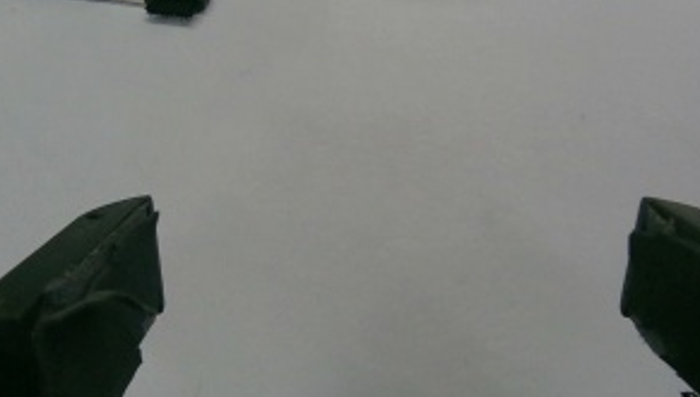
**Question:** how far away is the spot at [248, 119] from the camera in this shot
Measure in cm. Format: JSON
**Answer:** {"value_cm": 21.5}

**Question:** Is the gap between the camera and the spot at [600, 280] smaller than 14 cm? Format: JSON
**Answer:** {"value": false}

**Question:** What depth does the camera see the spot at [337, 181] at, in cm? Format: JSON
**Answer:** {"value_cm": 20.0}

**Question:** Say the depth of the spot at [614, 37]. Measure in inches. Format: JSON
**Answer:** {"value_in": 9.6}

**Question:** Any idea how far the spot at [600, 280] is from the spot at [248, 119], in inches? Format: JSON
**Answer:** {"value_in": 5.7}

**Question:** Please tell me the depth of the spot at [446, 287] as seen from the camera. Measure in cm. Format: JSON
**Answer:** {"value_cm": 17.9}

